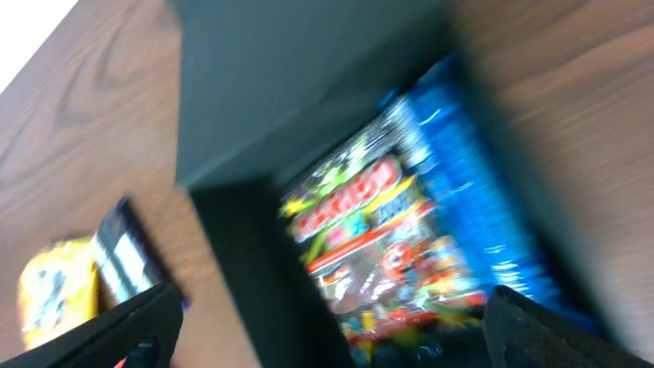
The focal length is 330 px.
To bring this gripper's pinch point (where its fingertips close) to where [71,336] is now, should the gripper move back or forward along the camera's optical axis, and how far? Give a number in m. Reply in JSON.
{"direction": "back", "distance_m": 0.033}

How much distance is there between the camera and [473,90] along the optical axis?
0.220 m

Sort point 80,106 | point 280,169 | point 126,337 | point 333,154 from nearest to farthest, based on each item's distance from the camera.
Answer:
point 126,337, point 333,154, point 280,169, point 80,106

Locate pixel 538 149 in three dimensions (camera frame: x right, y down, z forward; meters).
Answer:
(0.131, -0.022, 0.207)

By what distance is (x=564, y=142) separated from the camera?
0.661 ft

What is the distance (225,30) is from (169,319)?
0.770 ft

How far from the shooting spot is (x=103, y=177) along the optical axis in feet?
1.248

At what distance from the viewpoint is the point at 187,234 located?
33.4 cm

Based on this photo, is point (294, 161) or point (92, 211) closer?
point (294, 161)

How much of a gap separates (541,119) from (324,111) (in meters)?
0.136

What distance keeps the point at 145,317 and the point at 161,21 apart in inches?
13.29

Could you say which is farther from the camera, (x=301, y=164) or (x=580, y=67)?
(x=301, y=164)

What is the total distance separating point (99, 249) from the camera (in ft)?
1.211

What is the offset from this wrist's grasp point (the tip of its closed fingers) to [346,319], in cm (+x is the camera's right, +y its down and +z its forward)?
(1.5, 7.5, 17.2)

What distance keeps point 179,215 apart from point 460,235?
0.269 meters

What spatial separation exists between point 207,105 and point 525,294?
0.766ft

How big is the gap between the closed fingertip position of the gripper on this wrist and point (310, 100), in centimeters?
12.7

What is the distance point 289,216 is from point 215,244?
0.223 ft

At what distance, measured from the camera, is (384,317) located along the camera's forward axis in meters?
0.254

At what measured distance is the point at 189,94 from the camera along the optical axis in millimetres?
255

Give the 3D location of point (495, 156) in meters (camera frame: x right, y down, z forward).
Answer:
(0.103, -0.017, 0.205)

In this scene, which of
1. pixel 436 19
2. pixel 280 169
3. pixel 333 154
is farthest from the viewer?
pixel 280 169

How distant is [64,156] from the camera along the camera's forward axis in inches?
16.08

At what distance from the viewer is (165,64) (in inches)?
12.98

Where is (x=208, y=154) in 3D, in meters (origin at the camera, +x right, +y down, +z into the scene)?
(-0.078, -0.019, 0.214)

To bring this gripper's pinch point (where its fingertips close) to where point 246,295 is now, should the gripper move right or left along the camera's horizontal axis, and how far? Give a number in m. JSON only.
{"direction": "left", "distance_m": 0.059}

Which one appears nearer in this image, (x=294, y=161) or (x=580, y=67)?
(x=580, y=67)
